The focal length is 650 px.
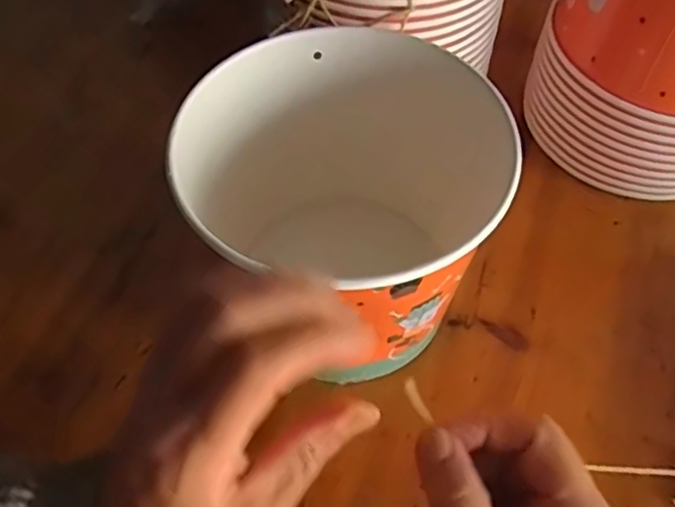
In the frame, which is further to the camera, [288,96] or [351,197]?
[351,197]

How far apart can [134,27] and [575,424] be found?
1.540 ft

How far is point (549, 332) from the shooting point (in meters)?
0.40

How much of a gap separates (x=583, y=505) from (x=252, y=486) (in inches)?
4.47

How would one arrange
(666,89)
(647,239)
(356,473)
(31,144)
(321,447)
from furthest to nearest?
(31,144) > (647,239) > (666,89) > (356,473) > (321,447)

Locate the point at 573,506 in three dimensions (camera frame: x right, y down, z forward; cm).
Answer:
(8.1, 8.7, 22.2)

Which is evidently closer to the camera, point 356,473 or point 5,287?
point 356,473

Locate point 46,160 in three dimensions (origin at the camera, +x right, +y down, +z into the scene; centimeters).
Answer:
(-21.6, -6.9, 48.0)

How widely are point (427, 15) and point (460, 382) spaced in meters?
0.22

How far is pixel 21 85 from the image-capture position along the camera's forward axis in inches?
20.39

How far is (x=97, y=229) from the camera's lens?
1.479 feet

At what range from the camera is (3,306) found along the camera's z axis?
1.310ft

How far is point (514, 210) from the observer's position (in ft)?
1.47

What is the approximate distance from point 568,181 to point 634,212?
4.9 cm

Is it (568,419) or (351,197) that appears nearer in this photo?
(568,419)

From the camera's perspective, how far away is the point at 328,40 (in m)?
0.36

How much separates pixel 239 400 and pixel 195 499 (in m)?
0.04

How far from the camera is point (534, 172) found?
1.523ft

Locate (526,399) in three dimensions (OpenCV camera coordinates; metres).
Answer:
(0.108, 0.084, 0.371)

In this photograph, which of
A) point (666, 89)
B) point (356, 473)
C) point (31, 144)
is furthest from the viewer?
point (31, 144)

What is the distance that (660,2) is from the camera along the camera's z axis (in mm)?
361

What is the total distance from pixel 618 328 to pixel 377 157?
0.18 m

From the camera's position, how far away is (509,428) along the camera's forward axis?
239 mm
